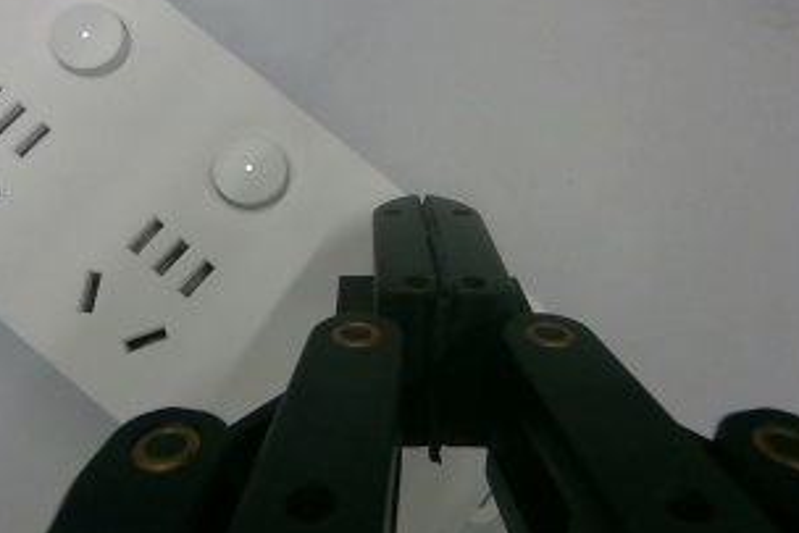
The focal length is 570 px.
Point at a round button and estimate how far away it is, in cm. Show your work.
Pixel: (88, 43)
Opposite edges: (65, 64), (115, 14)
Apparent span = √((115 − 65)² + (64 − 14)²) = 71 px
Real span ≈ 1.4 cm
Distance from the camera = focal length × real span / apparent span = 570 × 1.4 / 71 = 11.2 cm
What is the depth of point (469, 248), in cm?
9.2
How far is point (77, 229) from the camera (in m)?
0.107
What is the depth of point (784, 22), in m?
0.165
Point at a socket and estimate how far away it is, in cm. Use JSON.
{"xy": [27, 137], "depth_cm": 10.9}
